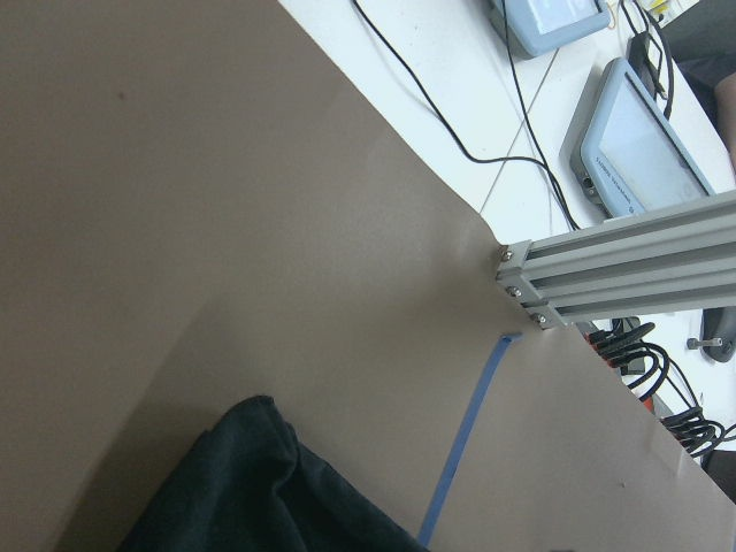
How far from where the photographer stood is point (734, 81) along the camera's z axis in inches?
41.09

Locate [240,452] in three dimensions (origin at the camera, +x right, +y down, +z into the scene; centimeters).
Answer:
(-6.0, 8.2, 25.3)

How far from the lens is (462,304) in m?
0.369

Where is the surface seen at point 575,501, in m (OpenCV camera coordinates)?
(0.158, 0.170, 0.408)

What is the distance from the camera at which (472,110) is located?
0.572m

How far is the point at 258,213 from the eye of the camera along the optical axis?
288 mm

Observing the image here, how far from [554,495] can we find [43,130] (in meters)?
0.394

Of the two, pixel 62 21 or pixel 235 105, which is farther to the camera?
pixel 235 105

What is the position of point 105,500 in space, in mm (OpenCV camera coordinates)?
(-111, 93, 224)

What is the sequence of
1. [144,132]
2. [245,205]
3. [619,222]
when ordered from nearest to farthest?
[144,132], [245,205], [619,222]

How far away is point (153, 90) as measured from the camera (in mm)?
265

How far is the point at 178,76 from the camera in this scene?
0.275 metres

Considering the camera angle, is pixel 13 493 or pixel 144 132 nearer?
pixel 13 493

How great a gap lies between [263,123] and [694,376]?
0.726 meters

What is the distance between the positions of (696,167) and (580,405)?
1.852ft

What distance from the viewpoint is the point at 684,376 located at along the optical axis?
72.4 cm

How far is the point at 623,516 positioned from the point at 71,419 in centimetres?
42.4

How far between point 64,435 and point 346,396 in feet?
0.459

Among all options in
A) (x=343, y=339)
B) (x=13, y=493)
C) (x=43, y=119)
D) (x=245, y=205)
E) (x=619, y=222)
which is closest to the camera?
(x=13, y=493)

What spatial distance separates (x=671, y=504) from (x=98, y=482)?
0.485 m

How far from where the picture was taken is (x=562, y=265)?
1.131 feet

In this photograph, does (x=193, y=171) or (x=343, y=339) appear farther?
(x=343, y=339)

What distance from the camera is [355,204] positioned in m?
0.328
